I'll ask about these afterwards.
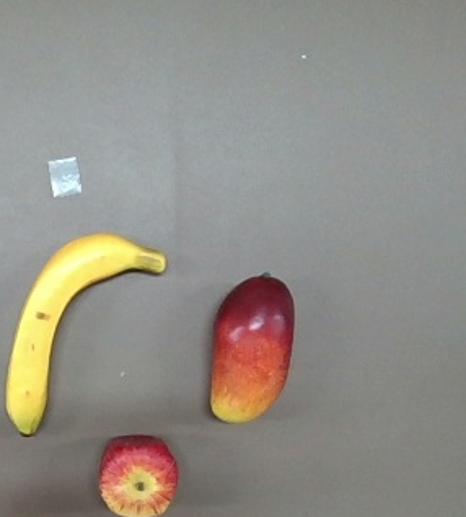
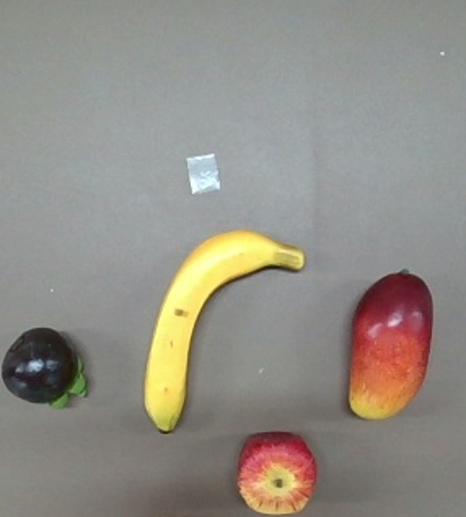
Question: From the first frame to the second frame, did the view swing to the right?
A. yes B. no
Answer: B. no

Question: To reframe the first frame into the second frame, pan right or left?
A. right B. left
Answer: B. left

